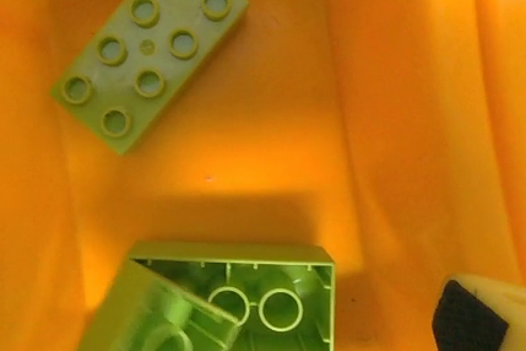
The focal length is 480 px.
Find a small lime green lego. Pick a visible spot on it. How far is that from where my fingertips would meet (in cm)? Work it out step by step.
Where the fingertips would meet: at (199, 295), depth ≈ 9.4 cm
Small lime green lego: at (180, 10), depth ≈ 15.1 cm
Ahead = object depth − fingertip depth = 15.1 − 9.4 = 5.7 cm
Right of the fingertips ≈ -0.5 cm
Down from the fingertips ≈ -6.8 cm
Total distance = √(ahead² + right² + down²) = √(5.7² + (-0.5)² + (-6.8)²) = 8.9 cm
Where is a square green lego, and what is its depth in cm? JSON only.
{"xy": [156, 343], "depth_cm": 12.4}
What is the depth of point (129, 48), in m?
0.152
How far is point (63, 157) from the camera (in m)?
0.170
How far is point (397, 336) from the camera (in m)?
0.142
